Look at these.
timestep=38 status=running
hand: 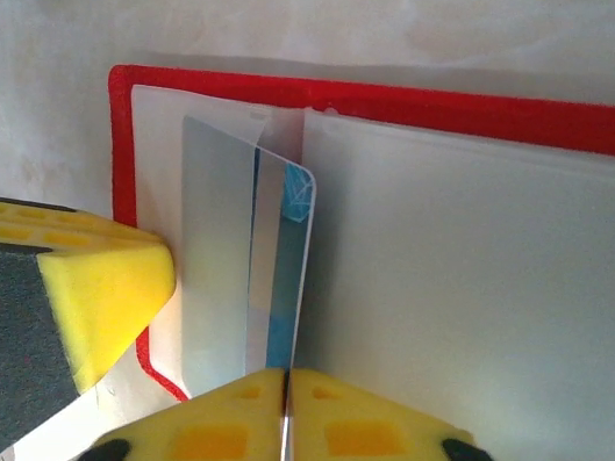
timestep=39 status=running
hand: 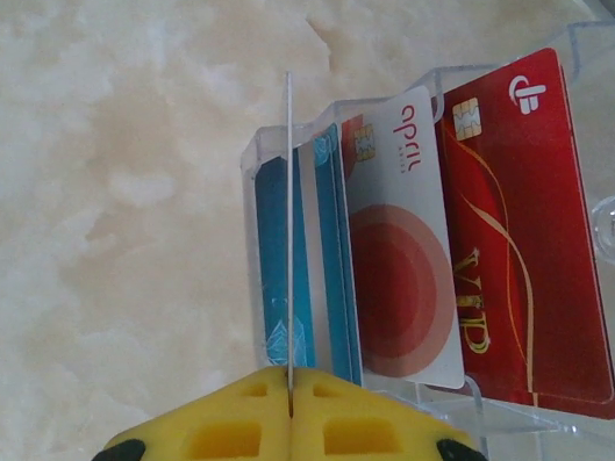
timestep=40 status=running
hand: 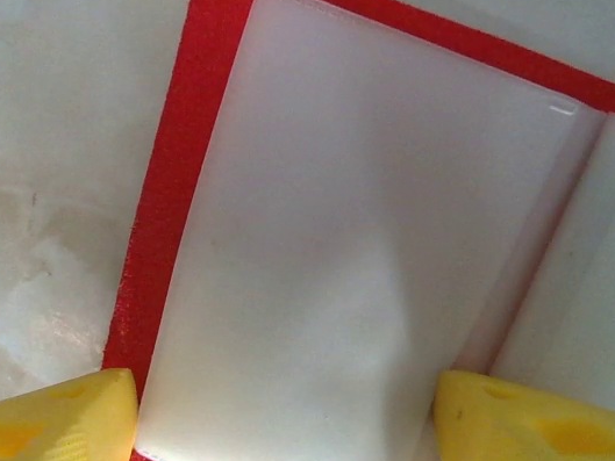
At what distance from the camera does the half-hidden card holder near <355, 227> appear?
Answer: 8.8 cm
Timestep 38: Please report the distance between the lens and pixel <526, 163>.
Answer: 6.8 cm
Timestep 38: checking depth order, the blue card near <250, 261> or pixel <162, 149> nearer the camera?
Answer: The blue card near <250, 261>
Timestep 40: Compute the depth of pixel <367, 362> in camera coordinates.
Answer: 9.1 cm
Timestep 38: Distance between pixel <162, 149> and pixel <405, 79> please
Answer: 7.3 cm
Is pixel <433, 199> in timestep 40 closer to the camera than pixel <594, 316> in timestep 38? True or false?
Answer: False
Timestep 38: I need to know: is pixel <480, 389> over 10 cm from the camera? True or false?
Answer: False
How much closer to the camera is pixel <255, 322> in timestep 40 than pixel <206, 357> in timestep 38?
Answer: 3.7 cm
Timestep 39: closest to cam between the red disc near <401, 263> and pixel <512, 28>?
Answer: The red disc near <401, 263>
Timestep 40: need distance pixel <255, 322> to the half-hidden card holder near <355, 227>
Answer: 2.7 cm
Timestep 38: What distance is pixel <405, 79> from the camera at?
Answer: 7.9 cm
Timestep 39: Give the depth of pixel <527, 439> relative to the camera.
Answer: 19.7 cm
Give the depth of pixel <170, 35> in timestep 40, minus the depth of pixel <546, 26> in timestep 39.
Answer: -13.9 cm
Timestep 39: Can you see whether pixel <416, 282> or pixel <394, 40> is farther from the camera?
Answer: Pixel <394, 40>
